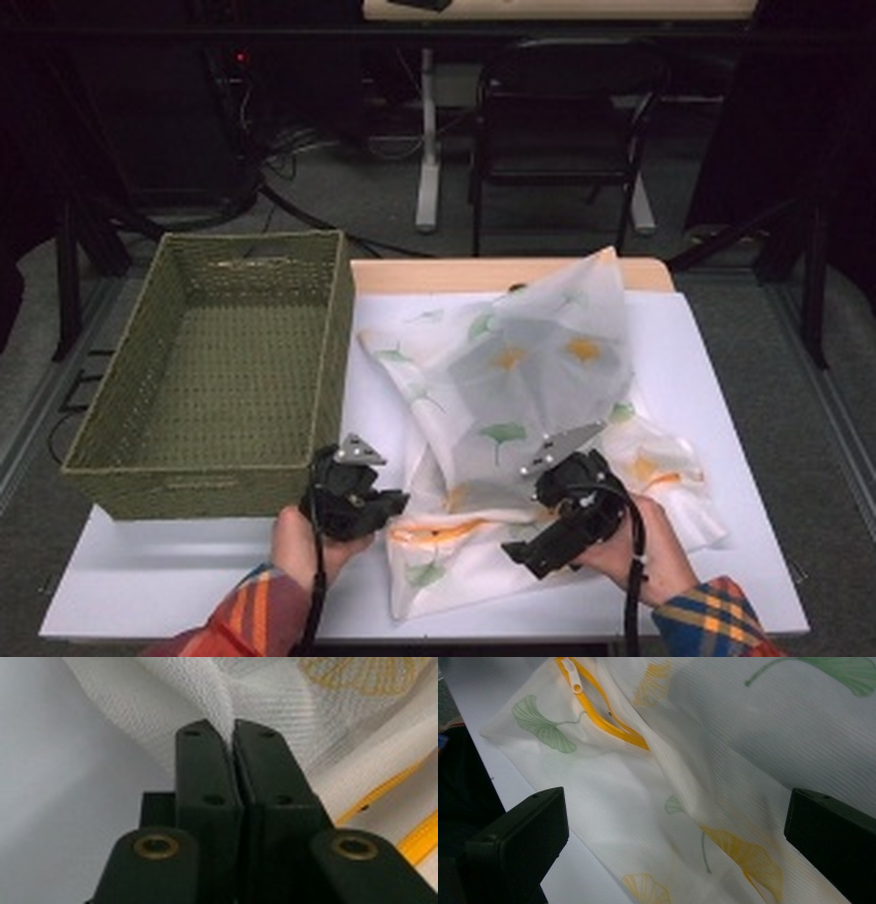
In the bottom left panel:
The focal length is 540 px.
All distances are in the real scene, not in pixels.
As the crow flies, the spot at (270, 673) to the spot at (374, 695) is 25 mm.
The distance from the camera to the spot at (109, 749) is 138 mm.
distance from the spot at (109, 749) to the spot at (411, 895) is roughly 92 mm
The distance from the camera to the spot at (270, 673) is 122 mm.
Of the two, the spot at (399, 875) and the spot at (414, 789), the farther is the spot at (414, 789).
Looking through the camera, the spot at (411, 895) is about 63 mm away.
